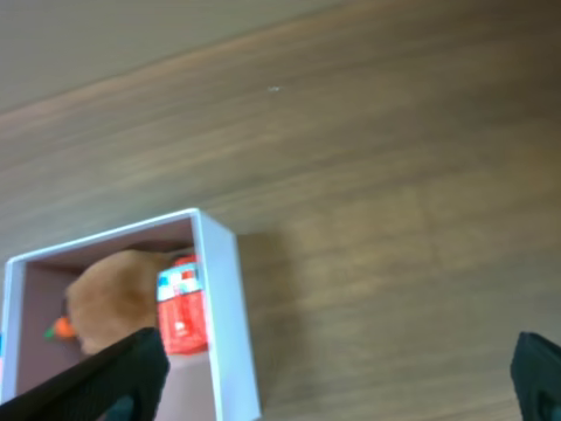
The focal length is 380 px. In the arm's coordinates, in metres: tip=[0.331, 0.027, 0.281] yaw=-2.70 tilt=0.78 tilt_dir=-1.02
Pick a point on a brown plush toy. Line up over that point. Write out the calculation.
Brown plush toy: pixel (111, 296)
Going straight down, the gripper lands at: (372, 345)
Error right in the image ≈ -0.232 m
Error up in the image ≈ 0.040 m
Image right, in the arm's axes = (cos(yaw), sin(yaw)) = (cos(-2.70), sin(-2.70)) = (-0.904, -0.427)
Image up, in the arm's axes = (-sin(yaw), cos(yaw)) = (0.427, -0.904)
Move = error right * image right + error up * image up = -0.232 * (-0.904, -0.427) + 0.040 * (0.427, -0.904) = (0.227, 0.063) m
Target = tip + move = (0.331, 0.027) + (0.227, 0.063) = (0.558, 0.090) m
Distance to move = sqrt(0.227^2 + 0.063^2) = 0.236 m
Lined up before moving (within 0.02 m)? 0.236 >= 0.02, so no
